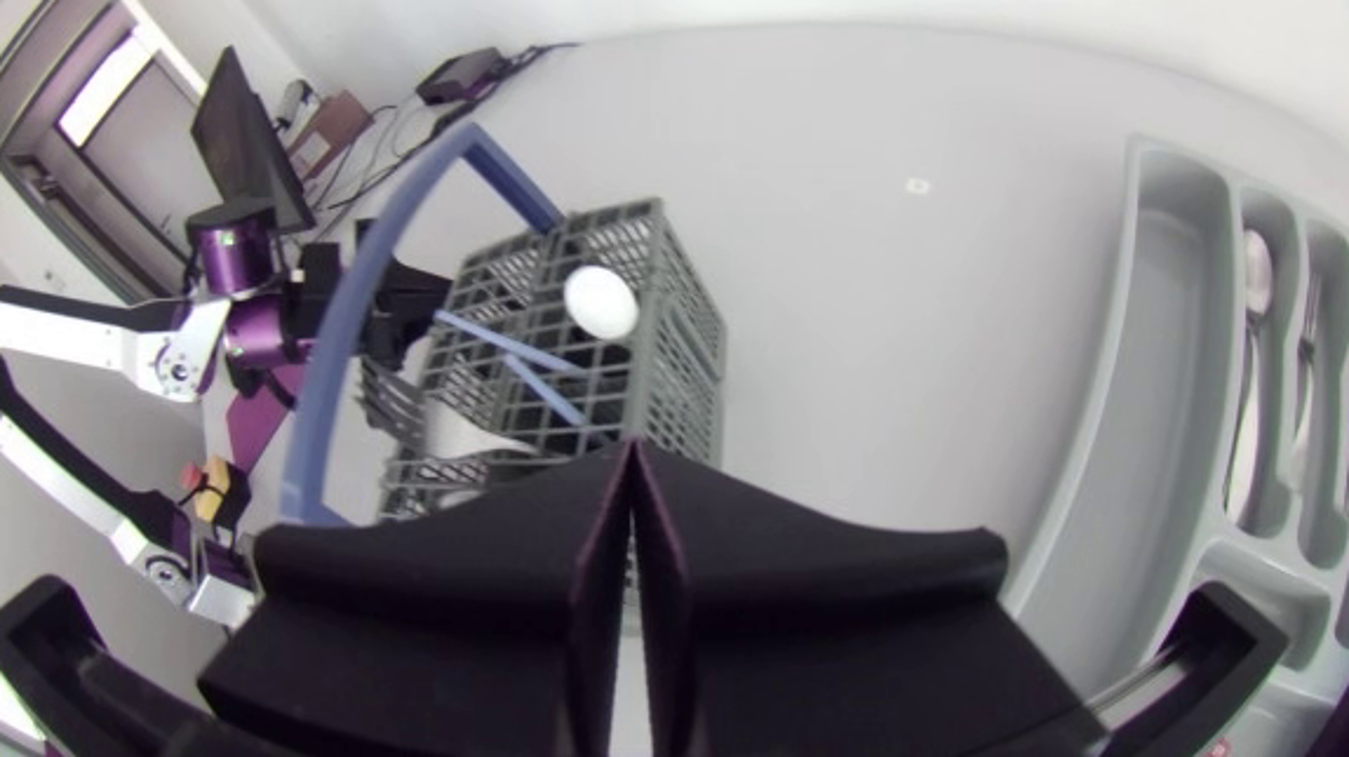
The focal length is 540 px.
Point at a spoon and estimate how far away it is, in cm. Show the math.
Position in the image: (595, 297)
Edges: (577, 326), (622, 281)
Size in pixels = √((622 − 577)² + (326 − 281)²) = 64 px
Actual size ≈ 3.1 cm
Distance from the camera = focal length × actual size / size in pixels = 540 × 3.1 / 64 = 26.2 cm
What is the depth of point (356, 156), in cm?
121.8
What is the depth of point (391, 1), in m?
1.125
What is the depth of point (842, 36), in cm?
53.3
